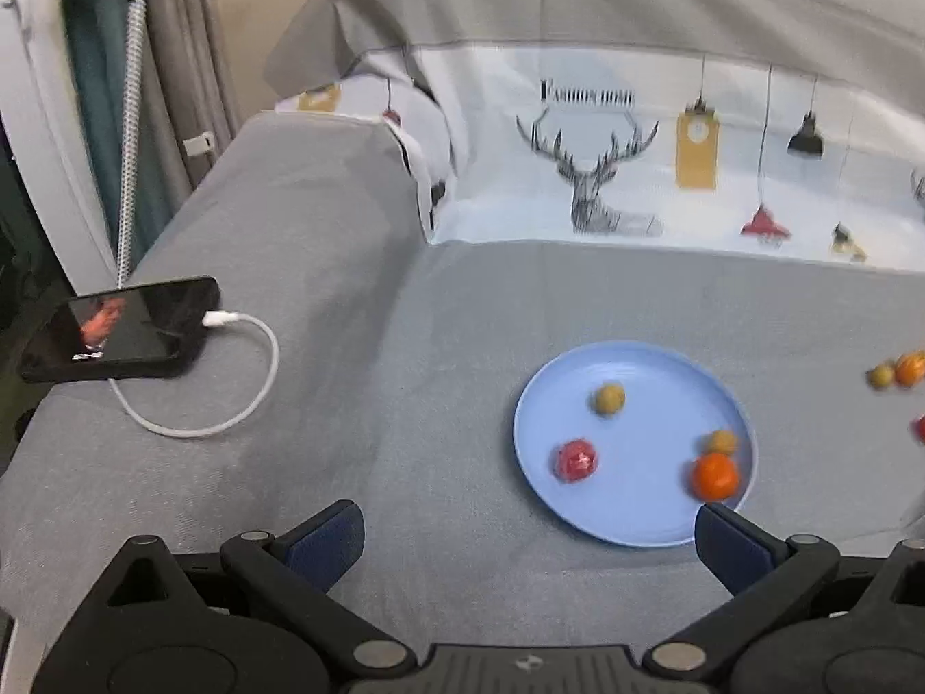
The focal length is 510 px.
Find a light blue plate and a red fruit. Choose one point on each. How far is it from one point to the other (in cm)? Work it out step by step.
Light blue plate: at (651, 508), depth ≈ 38.3 cm
Red fruit: at (576, 460), depth ≈ 38.8 cm
Gap in the image plane ≈ 7.1 cm
Depth gap = 38.8 − 38.3 = 0.5 cm
Straight-line distance = √(gap in the image plane² + depth gap²) = √(7.1² + 0.5²) = 7.1 cm
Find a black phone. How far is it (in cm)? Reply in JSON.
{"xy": [131, 328], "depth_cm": 24.5}
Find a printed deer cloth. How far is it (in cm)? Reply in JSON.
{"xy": [617, 179], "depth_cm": 66.7}
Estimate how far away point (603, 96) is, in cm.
61.3
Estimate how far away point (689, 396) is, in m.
0.45
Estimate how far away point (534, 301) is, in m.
0.55
